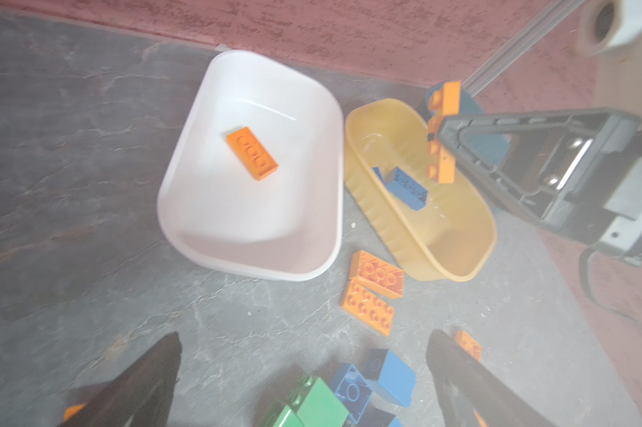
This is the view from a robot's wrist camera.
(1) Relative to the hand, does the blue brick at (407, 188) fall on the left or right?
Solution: Right
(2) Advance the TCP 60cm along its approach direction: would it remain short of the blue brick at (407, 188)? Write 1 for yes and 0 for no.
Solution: 0
